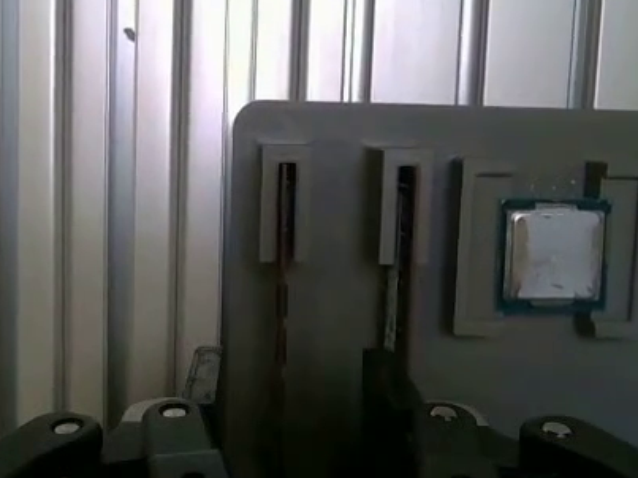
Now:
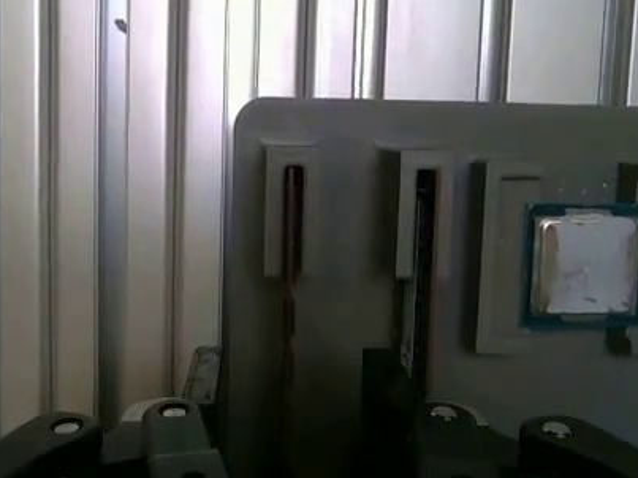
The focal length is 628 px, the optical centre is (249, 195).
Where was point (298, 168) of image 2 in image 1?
[291, 165]
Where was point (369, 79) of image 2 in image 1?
[358, 85]
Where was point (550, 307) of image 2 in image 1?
[520, 293]
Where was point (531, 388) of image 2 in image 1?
[505, 368]
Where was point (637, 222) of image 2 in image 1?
[600, 215]
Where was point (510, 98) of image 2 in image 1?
[487, 101]
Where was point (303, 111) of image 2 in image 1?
[296, 113]
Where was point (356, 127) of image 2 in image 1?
[345, 128]
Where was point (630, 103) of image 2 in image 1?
[597, 106]
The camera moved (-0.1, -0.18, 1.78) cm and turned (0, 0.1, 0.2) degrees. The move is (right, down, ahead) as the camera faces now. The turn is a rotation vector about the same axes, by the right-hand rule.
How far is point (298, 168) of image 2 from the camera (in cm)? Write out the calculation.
Match in image 1: (291, 165)
Lens distortion: small
With the camera's turn undone = (291, 165) rotated by (0, -0.1, -0.2) degrees = (290, 165)
Shift in x = 290 - 298 = -8 px, too small to triangulate
Estimated depth: about 16.9 cm
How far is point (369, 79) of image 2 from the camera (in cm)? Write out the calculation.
Match in image 1: (358, 85)
Lens distortion: small
With the camera's turn undone = (358, 85) rotated by (0, -0.1, -0.2) degrees = (356, 85)
Shift in x = 356 - 369 = -13 px
Pixels from centre = 356 - 249 = 107 px
Depth = (focal length * move right - pixels from centre * move ahead) / shift = (628 * (-0.1) - 107 * 1.78) / (-13) = (-62.8 - 190.46) / (-13) = -253.26 / (-13) = 19.5 cm
